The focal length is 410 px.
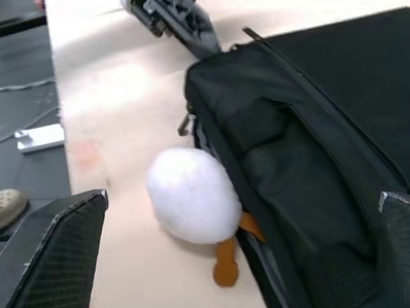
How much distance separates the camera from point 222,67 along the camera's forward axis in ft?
1.17

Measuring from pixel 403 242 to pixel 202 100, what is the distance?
25.5 cm

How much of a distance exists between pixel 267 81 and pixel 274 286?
0.17 metres

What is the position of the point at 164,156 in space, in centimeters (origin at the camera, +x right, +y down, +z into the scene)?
(-3.0, 0.2, 29.7)

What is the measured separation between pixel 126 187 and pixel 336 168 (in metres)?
0.16

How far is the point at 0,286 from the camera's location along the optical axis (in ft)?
0.20

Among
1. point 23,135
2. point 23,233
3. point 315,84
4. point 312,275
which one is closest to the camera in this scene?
point 23,233

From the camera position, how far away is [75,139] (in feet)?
1.17

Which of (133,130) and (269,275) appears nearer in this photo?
(269,275)

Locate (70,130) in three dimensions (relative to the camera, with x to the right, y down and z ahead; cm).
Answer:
(-12.1, -2.1, 36.6)

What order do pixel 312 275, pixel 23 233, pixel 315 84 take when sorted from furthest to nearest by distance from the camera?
pixel 315 84 > pixel 312 275 > pixel 23 233

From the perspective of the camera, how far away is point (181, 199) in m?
0.27

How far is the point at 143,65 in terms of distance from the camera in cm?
41.9

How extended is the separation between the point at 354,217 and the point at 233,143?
100 millimetres

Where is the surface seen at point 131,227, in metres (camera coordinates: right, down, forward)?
(-0.054, 0.053, 0.292)

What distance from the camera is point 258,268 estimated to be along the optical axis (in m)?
0.26

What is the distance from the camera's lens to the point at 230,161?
0.29m

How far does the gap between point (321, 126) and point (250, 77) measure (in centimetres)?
7.9

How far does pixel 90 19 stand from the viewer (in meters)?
0.48

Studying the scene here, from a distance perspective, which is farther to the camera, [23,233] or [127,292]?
[127,292]

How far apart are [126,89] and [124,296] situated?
209 mm

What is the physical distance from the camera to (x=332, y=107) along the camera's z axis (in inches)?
12.29

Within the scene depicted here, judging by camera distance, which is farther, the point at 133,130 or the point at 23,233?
the point at 133,130
